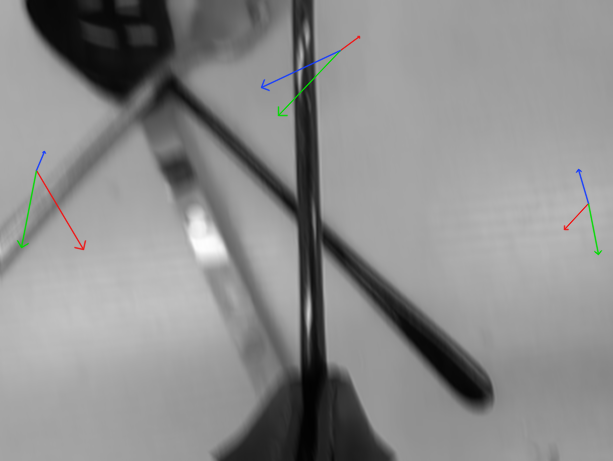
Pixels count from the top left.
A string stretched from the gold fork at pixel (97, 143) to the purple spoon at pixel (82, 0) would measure 4.7 cm.
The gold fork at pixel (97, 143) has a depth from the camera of 25.6 cm.
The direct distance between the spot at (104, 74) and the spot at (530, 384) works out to 17.9 cm.
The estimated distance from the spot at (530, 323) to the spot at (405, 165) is 6.8 cm.
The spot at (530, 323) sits 22.8 cm from the camera.
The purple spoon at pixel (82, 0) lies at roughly 24.1 cm from the camera.
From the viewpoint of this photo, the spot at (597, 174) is 23.0 cm away.
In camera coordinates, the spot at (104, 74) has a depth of 24.7 cm.
